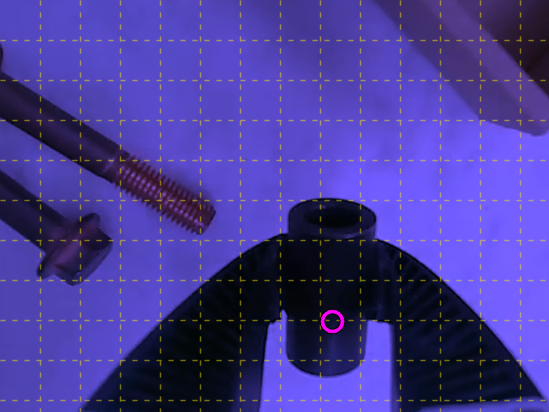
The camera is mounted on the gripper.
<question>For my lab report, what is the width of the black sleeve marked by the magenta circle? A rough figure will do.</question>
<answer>Probably around 2 centimeters.</answer>
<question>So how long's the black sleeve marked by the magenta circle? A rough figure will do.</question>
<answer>My estimate is 4 centimeters.</answer>
